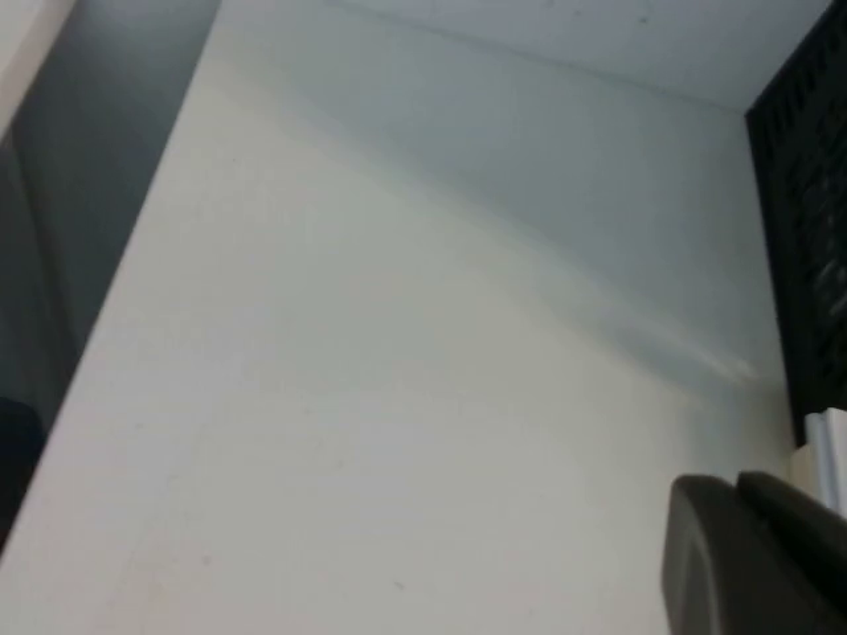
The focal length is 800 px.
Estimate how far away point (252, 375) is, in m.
0.388
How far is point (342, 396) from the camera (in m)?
0.393
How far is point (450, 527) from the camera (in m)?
0.369
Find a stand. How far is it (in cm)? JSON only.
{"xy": [807, 238], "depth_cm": 48.9}
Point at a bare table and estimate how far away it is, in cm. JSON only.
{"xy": [397, 371], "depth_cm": 40.9}
